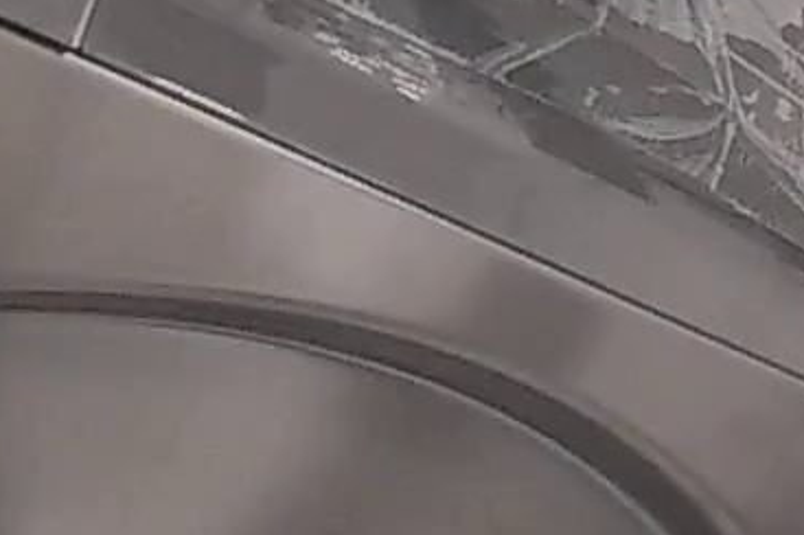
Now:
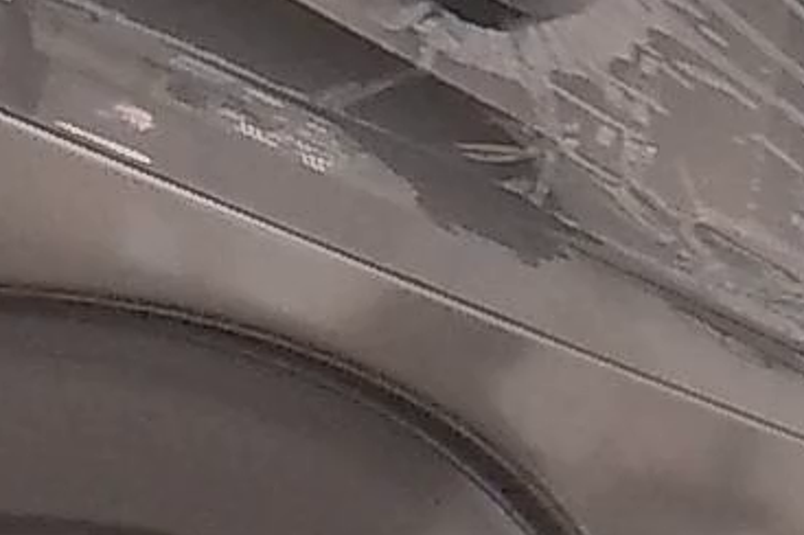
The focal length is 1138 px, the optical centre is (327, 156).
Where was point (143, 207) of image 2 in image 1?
[283, 190]
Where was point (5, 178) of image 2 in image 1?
[125, 156]
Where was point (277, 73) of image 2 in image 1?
[432, 32]
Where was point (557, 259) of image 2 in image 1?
[730, 254]
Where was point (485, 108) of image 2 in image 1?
[660, 74]
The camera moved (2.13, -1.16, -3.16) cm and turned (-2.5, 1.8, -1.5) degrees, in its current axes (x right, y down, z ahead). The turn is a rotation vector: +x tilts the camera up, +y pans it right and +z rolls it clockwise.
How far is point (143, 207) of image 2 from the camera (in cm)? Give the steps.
Same point in image 1: (283, 190)
Lens distortion: small
With the camera's turn undone = (283, 190) rotated by (2.5, -1.8, 1.5) degrees = (247, 139)
Disparity in x = 247 - 143 = 104 px
Pixels from centre = 247 - 327 = -80 px
Depth = (focal length * move right - pixels from centre * move ahead) / disparity = (1138 * 2.13 - (-80) * (-3.16)) / 104 = (2423.94 - 252.8) / 104 = 2171.14 / 104 = 20.9 cm
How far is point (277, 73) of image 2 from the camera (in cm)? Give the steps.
Same point in image 1: (432, 32)
Lens distortion: small
With the camera's turn undone = (432, 32) rotated by (2.5, -1.8, 1.5) degrees = (400, -16)
Disparity in x = 400 - 277 = 123 px
Pixels from centre = 400 - 327 = 73 px
Depth = (focal length * move right - pixels from centre * move ahead) / disparity = (1138 * 2.13 - 73 * (-3.16)) / 123 = (2423.94 - (-230.68)) / 123 = 2654.62 / 123 = 21.6 cm
